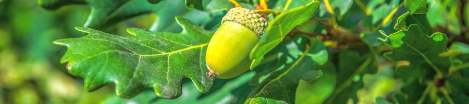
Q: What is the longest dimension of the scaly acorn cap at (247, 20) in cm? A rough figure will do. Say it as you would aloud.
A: Two centimetres.
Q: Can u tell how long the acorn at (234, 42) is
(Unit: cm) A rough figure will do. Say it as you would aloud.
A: Three centimetres.
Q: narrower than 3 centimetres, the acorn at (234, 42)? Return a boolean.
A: True
